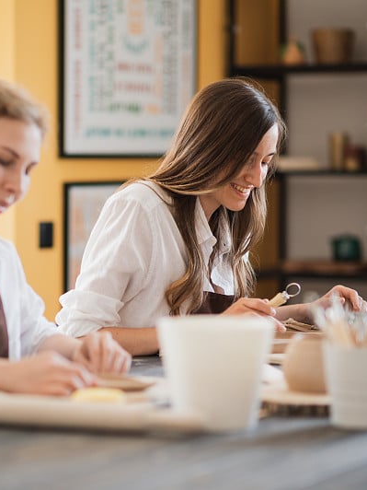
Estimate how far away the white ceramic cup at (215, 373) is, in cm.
133.1
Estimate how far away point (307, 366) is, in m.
1.565
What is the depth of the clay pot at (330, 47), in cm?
502.0
